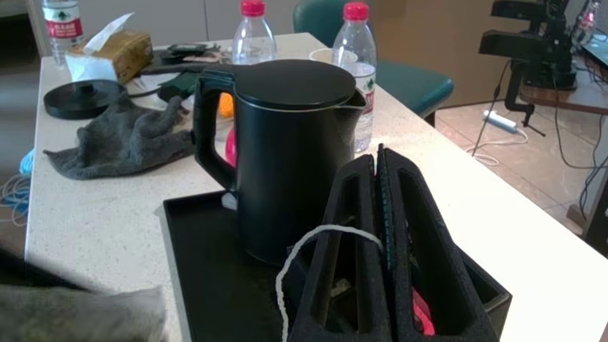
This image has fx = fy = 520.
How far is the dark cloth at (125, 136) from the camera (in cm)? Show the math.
Real size ~ 18.8 cm
Edges: (48, 157), (177, 122)
Size in the image = sqrt((177 - 48)**2 + (157 - 122)**2) = 134 px
Distance = focal length * real size / size in the image = 520 * 18.8 / 134 = 73.0 cm
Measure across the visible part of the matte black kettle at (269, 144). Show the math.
Real size ~ 20.8 cm
Edges: (245, 249), (290, 59)
Size in the image = sqrt((290 - 245)**2 + (249 - 59)**2) = 195 px
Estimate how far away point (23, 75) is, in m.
3.488
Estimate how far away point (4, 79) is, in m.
3.446
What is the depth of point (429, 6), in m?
2.472
